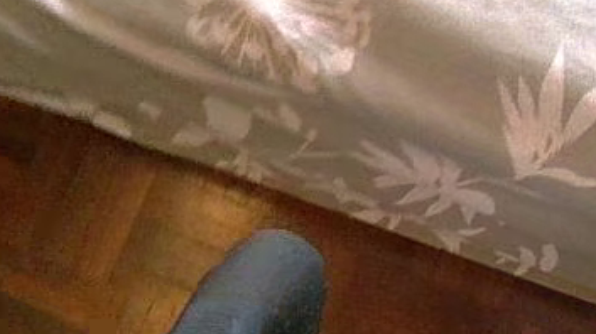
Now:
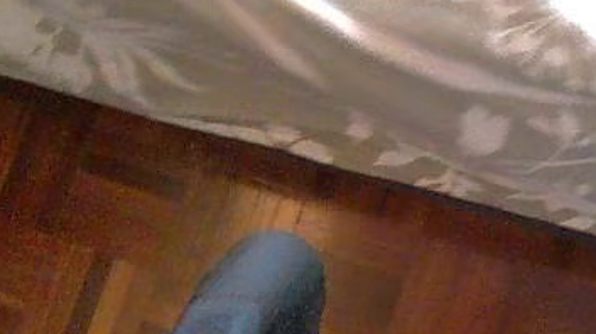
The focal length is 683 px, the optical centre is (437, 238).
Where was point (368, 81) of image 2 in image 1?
[104, 59]
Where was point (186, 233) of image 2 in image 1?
[30, 199]
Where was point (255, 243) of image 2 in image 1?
on the gripper
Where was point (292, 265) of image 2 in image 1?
on the gripper
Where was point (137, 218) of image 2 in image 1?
out of view
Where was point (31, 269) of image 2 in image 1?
out of view
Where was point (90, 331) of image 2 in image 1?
out of view
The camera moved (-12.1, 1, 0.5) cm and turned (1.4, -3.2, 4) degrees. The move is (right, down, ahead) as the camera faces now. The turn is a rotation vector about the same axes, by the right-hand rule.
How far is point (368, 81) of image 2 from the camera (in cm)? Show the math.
Same point in image 1: (104, 59)
Lens distortion: small
Without the rotation = (104, 59) rotated by (-1.4, 3.2, -4) degrees = (141, 103)
Shift in x = 141 − 368 = -227 px
Pixels from centre = 141 − 437 = -296 px
Depth = (focal length × move right − pixels from centre × move ahead) / shift = (683 × (-12.1) − (-296) × 0.5) / (-227) = (-8264.3 − (-148)) / (-227) = -8116.3 / (-227) = 35.8 cm
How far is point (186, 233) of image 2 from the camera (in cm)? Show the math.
Same point in image 1: (30, 199)
Lens distortion: small
Without the rotation = (30, 199) rotated by (-1.4, 3.2, -4) degrees = (79, 243)
Shift in x = 79 − 186 = -107 px
Pixels from centre = 79 − 437 = -358 px
Depth = (focal length × move right − pixels from centre × move ahead) / shift = (683 × (-12.1) − (-358) × 0.5) / (-107) = (-8264.3 − (-179)) / (-107) = -8085.3 / (-107) = 75.6 cm
